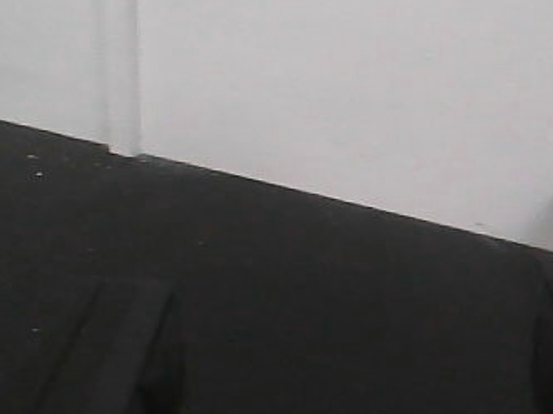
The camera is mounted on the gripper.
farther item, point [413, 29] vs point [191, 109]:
Point [191, 109]
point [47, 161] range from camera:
83.8 cm
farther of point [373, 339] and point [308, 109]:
Point [308, 109]
